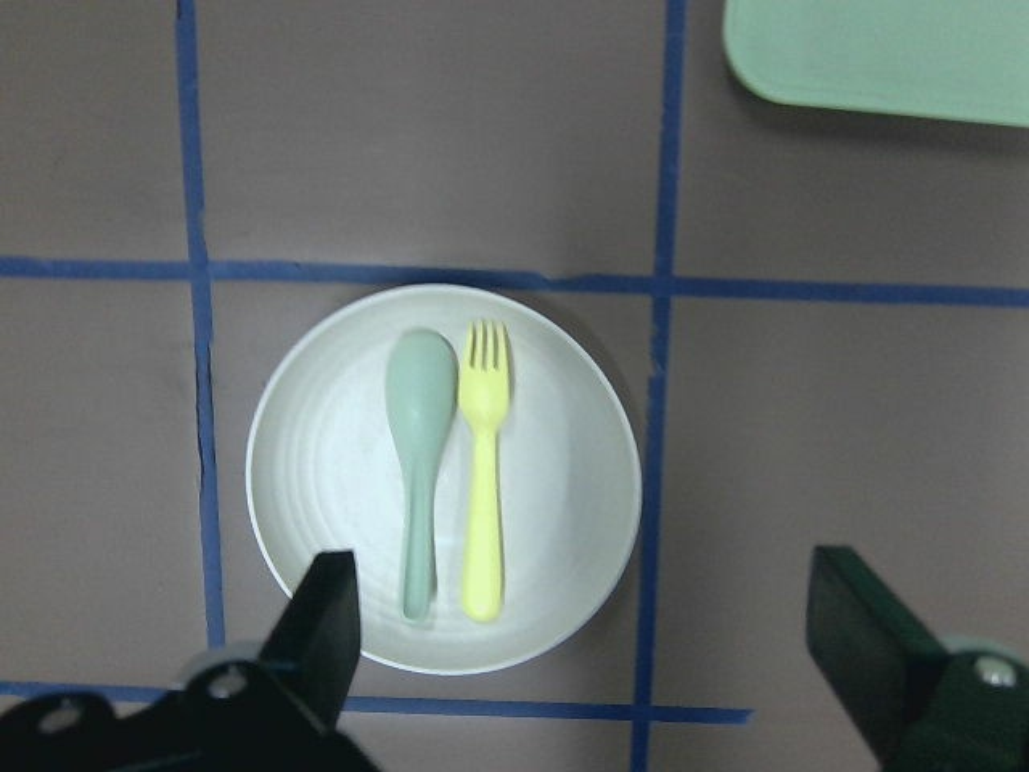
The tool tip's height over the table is 9.2 in.
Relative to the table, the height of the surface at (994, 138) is 0.0 in.
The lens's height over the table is 15.1 in.
